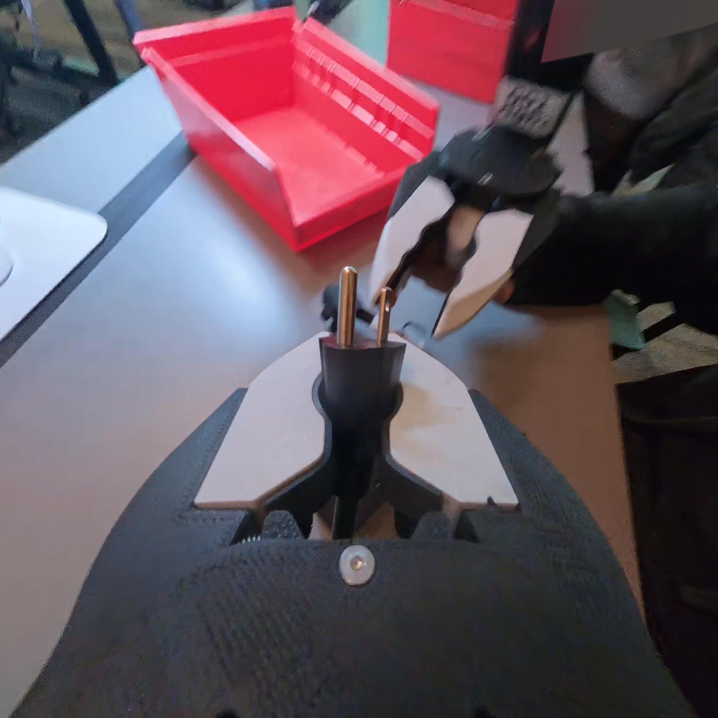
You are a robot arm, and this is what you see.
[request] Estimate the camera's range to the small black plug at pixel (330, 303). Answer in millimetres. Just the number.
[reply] 275
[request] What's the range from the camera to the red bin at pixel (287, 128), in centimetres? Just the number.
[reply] 46.2
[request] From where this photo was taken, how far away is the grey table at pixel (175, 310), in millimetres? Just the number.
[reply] 305
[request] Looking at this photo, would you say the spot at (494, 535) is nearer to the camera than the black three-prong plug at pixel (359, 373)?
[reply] Yes.
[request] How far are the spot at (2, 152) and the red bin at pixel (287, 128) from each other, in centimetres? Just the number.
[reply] 189.2
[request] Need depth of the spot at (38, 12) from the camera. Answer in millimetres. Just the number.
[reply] 2037
